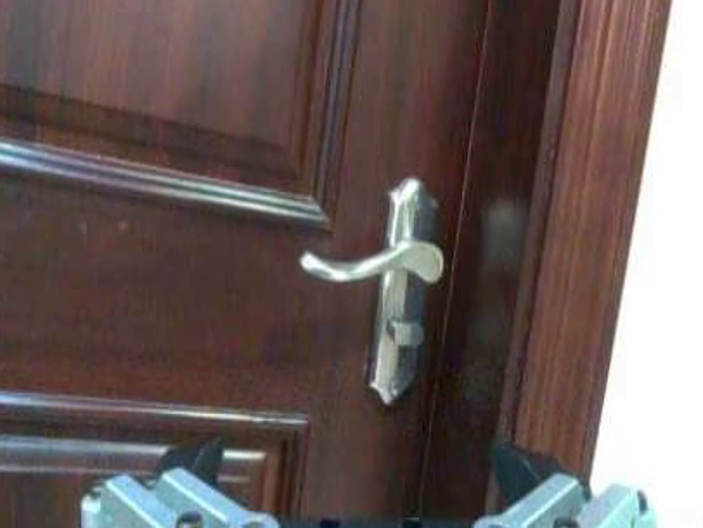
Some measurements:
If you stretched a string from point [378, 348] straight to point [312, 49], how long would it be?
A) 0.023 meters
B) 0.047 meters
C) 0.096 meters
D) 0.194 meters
D
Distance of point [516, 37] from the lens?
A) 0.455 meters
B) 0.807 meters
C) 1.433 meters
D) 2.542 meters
A
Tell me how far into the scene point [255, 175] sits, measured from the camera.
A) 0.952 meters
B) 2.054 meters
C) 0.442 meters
C
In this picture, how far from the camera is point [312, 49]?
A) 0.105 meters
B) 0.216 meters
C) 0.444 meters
C
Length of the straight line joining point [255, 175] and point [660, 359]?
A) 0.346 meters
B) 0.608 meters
A
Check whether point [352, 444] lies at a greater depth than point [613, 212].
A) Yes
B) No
A
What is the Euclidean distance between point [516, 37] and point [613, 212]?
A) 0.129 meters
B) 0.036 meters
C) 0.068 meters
A
